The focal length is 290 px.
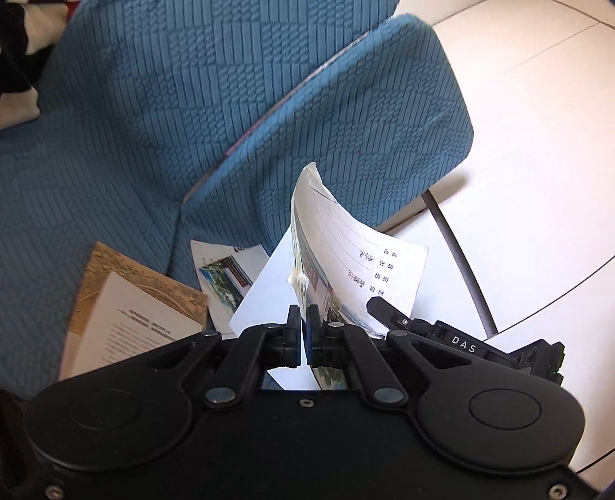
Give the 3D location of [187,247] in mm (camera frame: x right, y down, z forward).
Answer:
(-200, 9, 457)

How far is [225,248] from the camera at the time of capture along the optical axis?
1.745 feet

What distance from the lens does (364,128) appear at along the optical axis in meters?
0.445

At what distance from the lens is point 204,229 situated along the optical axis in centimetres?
51.1

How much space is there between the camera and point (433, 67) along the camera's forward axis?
1.234ft

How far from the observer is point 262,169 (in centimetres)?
45.7

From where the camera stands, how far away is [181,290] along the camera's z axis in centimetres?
39.0

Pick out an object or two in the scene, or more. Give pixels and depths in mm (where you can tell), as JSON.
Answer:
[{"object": "thin school exercise book", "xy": [346, 261]}, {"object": "blue textured sofa cover", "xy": [172, 126], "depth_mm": 385}]

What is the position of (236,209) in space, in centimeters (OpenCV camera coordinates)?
(-12.4, -5.9, 49.9)

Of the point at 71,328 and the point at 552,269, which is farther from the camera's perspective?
the point at 552,269

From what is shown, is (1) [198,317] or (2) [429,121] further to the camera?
(2) [429,121]

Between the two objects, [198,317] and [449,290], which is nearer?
[198,317]

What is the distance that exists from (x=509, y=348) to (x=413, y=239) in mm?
363

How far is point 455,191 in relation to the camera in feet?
2.197

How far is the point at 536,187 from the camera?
0.514 meters

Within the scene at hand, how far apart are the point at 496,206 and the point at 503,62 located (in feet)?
2.047

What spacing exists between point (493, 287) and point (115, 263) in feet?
2.267

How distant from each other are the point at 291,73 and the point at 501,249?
1.819ft
